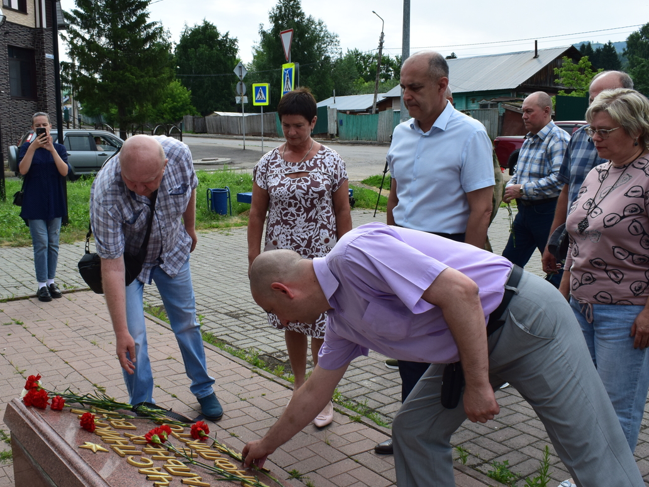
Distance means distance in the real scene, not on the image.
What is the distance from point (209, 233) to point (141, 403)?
8.43 meters

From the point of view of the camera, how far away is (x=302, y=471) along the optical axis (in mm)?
3499

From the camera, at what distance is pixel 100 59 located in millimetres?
34820

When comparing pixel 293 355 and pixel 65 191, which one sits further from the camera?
pixel 65 191

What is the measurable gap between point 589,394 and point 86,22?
124 feet

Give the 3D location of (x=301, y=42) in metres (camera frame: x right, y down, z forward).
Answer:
(-2.31, -19.80, 64.42)

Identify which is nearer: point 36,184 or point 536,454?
point 536,454

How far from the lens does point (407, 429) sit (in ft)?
8.15

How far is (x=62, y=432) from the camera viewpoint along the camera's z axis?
257cm

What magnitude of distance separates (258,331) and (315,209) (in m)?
2.33

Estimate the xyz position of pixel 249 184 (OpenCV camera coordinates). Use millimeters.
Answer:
(-1841, -1450, 15833)

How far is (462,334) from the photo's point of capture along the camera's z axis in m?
2.07

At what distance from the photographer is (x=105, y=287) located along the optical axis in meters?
3.38

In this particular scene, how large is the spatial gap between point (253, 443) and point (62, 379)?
264 centimetres

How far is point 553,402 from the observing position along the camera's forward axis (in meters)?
2.31

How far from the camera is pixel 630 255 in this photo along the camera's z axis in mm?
2897

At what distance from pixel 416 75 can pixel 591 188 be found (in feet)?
3.35

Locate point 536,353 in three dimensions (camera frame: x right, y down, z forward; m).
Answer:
(0.71, 0.37, 2.26)

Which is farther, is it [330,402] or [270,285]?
[330,402]

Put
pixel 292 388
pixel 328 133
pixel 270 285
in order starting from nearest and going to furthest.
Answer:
pixel 270 285
pixel 292 388
pixel 328 133

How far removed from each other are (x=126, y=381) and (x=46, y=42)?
27.3m

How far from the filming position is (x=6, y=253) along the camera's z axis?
9418mm

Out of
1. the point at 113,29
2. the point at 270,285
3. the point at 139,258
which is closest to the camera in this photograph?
the point at 270,285
